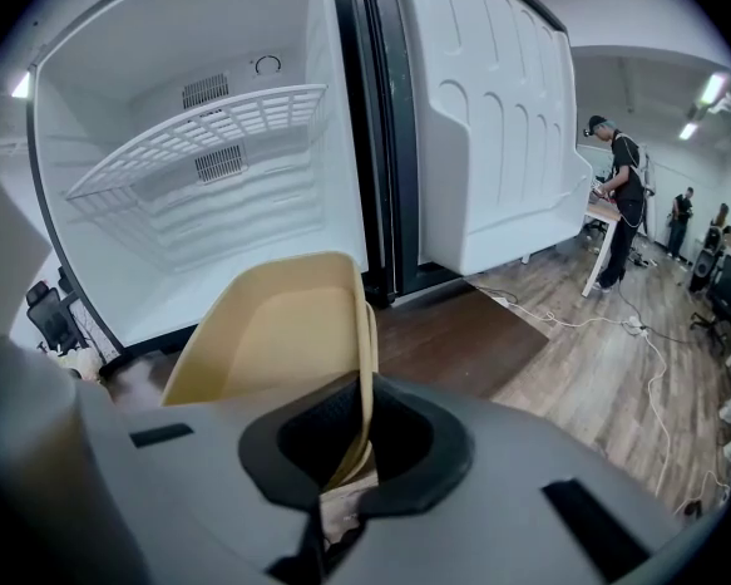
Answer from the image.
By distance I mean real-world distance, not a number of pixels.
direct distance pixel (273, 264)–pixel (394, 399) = 0.147 metres.
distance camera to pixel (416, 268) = 0.203 metres.
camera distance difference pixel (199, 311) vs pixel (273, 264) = 0.031 metres.
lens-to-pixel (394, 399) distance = 0.080 metres.
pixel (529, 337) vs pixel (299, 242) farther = Pixel (299, 242).
